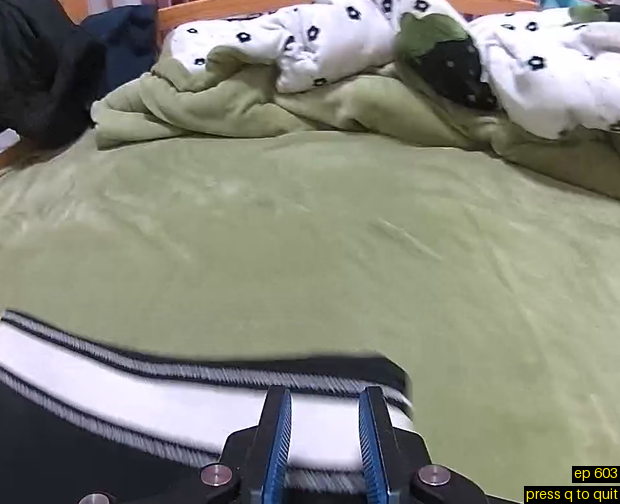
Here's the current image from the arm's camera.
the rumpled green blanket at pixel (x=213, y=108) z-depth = 0.639 m
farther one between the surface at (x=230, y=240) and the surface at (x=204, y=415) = the surface at (x=230, y=240)
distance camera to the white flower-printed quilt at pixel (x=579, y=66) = 0.392 m
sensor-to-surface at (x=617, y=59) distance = 0.375 m
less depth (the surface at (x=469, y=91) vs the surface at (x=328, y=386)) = the surface at (x=328, y=386)
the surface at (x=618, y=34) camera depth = 0.370 m
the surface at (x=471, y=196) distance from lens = 0.450 m
